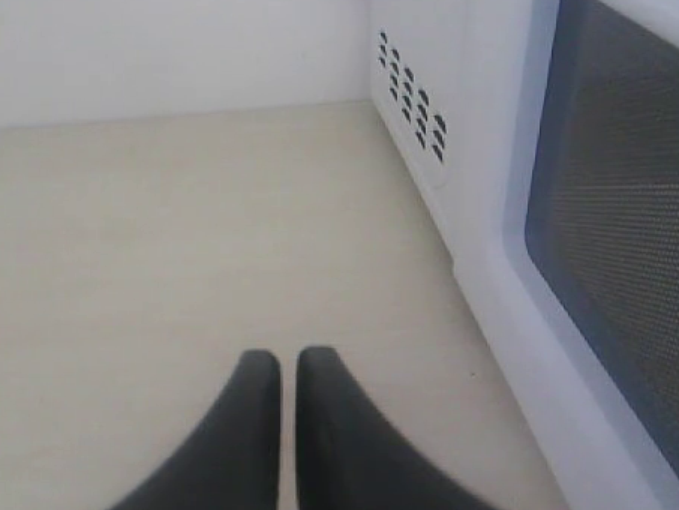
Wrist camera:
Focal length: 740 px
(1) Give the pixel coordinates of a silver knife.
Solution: not in frame
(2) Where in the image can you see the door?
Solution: [652, 252]
